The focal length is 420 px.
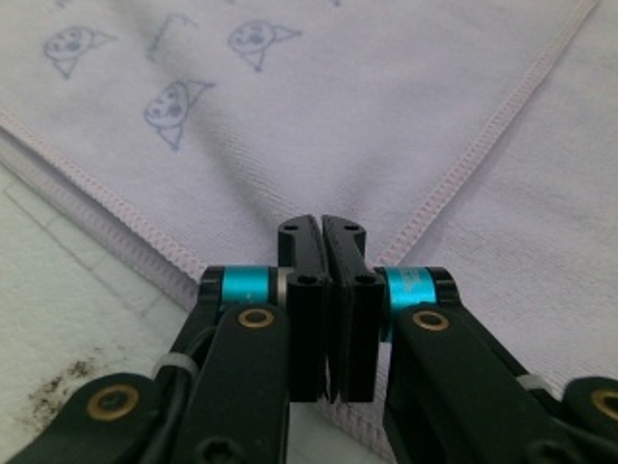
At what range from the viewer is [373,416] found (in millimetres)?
89

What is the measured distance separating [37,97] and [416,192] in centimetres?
14.8

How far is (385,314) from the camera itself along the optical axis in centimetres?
8.4

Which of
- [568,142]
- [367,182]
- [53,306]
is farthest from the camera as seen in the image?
[568,142]

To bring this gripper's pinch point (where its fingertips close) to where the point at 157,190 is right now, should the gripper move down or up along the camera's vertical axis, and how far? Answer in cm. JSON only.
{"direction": "up", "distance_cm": 2.0}

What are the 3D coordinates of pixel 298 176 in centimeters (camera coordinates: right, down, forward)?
(-0.4, -1.8, 13.6)

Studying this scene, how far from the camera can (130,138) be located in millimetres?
146

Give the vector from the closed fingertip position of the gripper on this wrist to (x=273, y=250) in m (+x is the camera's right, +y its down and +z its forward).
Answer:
(-0.012, -0.001, 0.007)

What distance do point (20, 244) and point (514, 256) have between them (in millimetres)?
153

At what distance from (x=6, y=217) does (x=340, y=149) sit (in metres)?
0.117

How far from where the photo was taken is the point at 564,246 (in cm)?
13.0

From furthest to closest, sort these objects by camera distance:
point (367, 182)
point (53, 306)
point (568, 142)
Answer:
1. point (568, 142)
2. point (367, 182)
3. point (53, 306)

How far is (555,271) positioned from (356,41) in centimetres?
12.0

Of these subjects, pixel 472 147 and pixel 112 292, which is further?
pixel 472 147

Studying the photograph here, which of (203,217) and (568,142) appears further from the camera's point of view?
(568,142)

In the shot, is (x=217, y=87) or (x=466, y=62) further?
(x=466, y=62)

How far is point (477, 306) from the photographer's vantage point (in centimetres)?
11.6

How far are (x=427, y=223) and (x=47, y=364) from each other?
11.8cm

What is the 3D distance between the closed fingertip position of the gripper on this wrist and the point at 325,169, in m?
0.040

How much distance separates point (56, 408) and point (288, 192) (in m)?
0.088

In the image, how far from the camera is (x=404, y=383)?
0.072 meters

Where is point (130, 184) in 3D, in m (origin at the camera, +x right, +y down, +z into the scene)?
(-0.058, -0.015, 0.132)

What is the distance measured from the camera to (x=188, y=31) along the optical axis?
17.1 cm

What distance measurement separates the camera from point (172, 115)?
0.153 metres

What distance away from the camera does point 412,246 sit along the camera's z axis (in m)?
0.127

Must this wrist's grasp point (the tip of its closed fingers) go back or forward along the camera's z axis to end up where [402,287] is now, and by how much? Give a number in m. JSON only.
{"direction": "back", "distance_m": 0.028}

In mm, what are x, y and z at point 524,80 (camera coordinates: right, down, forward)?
(90, -64, 183)
